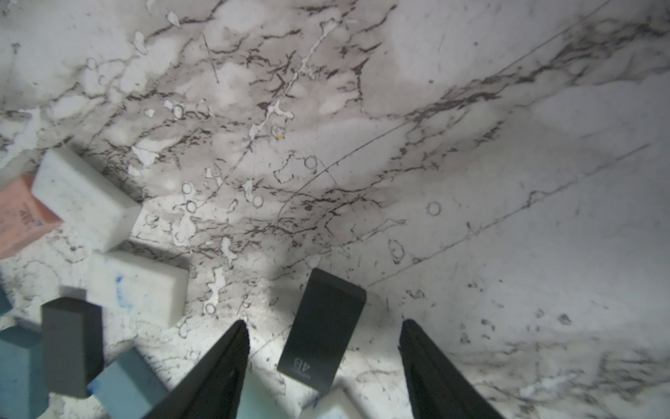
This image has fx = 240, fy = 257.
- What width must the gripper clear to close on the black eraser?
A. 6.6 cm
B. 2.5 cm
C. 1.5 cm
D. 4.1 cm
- B. 2.5 cm
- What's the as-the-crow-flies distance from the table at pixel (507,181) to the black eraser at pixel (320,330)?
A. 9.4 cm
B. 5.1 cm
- A. 9.4 cm
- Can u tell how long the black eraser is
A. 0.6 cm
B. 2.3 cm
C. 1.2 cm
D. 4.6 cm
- D. 4.6 cm
